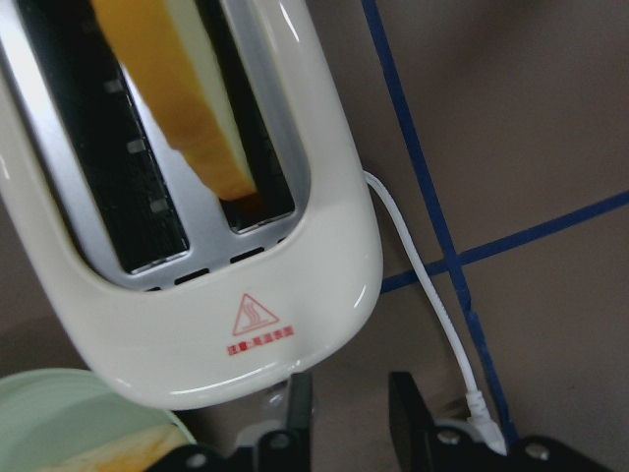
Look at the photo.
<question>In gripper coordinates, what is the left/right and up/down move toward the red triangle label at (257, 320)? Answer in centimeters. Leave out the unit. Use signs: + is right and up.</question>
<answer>(-3.7, 2.1)</answer>
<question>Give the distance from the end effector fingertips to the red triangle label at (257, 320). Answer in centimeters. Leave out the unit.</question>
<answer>5.3</answer>
